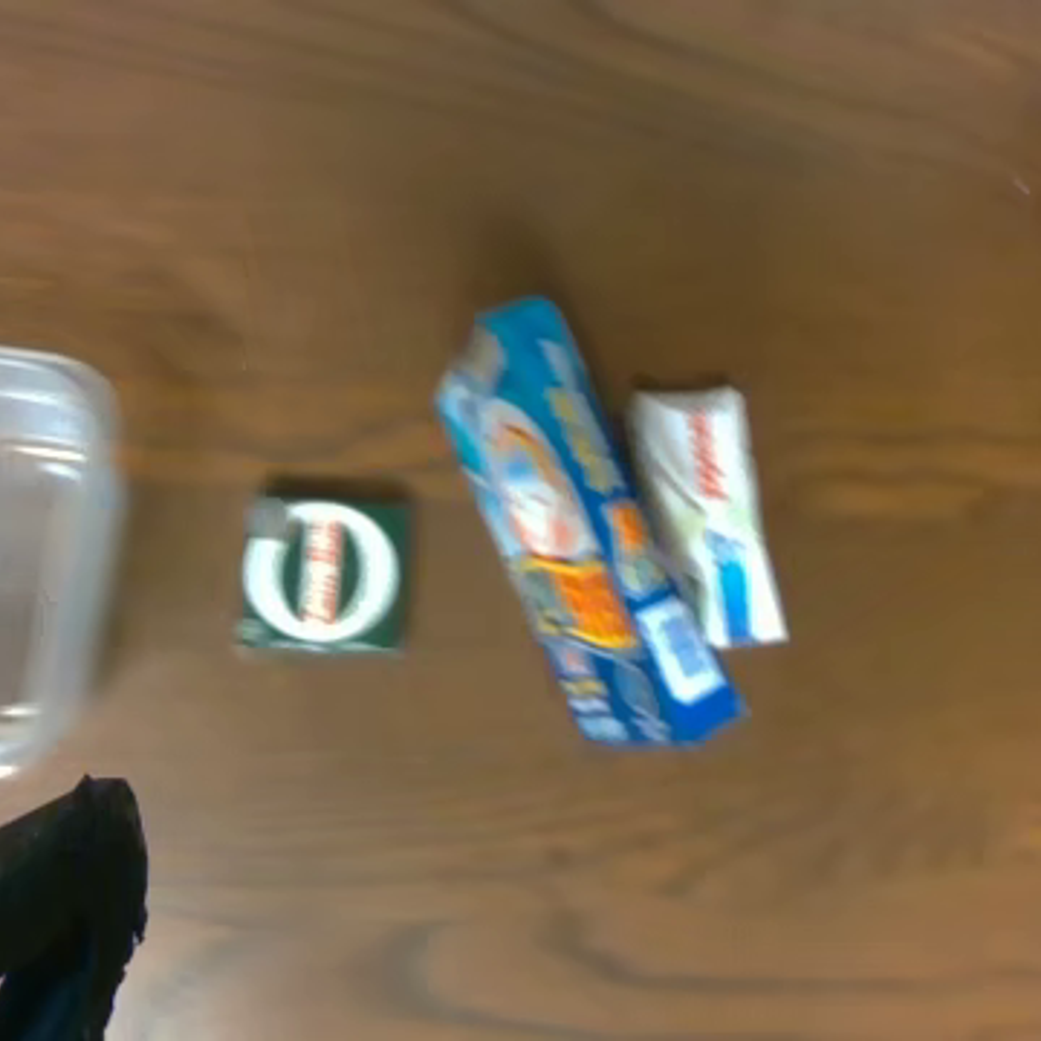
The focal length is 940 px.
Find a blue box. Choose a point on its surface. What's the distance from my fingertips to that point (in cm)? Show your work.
Where the fingertips would meet: pixel (602, 861), depth ≈ 9.5 cm
Blue box: pixel (628, 652), depth ≈ 34.7 cm
Forward = object depth - fingertip depth = 34.7 - 9.5 = 25.2 cm
Right of the fingertips ≈ 0.9 cm
Down from the fingertips ≈ 1.5 cm
Straight-line distance = √(forward² + right² + down²) = √(25.2² + 0.9² + 1.5²) = 25.3 cm
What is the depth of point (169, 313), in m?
0.407
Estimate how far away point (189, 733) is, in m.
0.380
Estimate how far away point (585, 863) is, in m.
0.415
